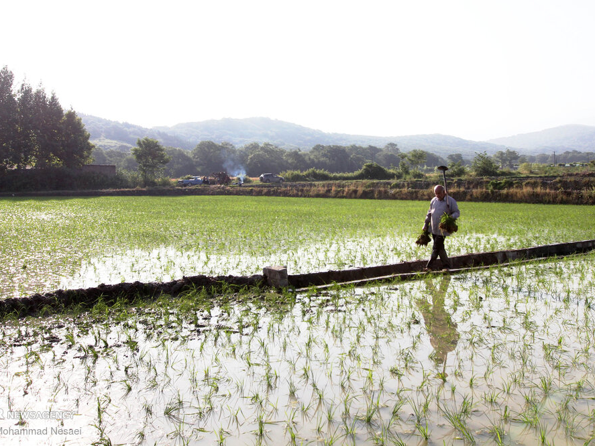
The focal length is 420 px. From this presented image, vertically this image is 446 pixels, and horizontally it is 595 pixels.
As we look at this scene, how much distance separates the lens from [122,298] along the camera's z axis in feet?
16.7

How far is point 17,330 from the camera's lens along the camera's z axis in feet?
13.7

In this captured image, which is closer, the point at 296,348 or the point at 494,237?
the point at 296,348

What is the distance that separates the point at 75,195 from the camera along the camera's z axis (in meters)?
32.3

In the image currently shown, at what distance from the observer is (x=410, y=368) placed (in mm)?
3456

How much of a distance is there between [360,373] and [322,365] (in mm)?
332

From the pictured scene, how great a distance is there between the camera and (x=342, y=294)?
5603mm

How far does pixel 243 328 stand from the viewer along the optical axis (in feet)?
14.2

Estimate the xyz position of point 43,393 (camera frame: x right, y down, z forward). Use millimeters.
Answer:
(-1842, 1234, 2992)

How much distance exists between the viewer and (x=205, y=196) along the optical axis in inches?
1248

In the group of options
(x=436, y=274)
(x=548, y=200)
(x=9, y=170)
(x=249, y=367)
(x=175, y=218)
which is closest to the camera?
(x=249, y=367)

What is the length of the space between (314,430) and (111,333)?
2520mm

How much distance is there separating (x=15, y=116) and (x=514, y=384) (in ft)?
151

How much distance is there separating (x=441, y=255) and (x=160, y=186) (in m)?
35.5

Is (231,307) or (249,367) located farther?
(231,307)

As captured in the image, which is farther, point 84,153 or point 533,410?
point 84,153

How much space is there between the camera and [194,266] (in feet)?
23.3

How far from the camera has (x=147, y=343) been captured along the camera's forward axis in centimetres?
394

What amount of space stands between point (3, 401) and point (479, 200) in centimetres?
2362

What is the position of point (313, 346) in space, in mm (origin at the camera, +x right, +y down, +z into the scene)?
(148, 1151, 3930)

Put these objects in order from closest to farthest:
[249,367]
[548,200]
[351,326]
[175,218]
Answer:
1. [249,367]
2. [351,326]
3. [175,218]
4. [548,200]

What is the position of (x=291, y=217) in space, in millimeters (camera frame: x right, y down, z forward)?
(-222, -191, 15102)

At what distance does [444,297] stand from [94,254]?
6.31 m
